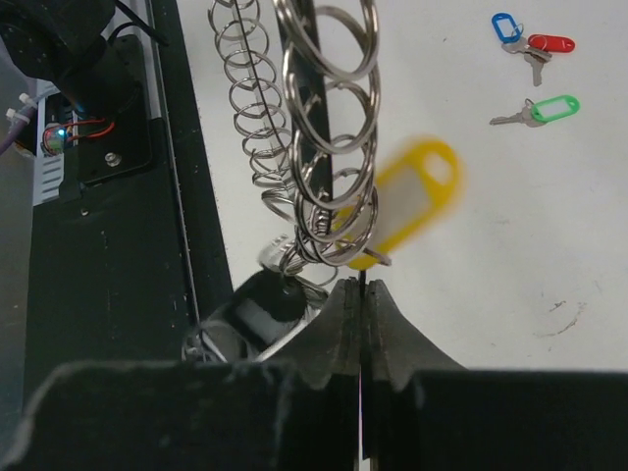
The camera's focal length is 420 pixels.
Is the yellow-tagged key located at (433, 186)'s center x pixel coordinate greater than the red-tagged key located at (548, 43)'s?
no
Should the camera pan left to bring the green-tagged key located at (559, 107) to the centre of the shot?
no
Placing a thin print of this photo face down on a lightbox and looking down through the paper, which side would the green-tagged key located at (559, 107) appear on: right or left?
left
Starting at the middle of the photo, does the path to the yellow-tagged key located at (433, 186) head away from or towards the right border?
towards
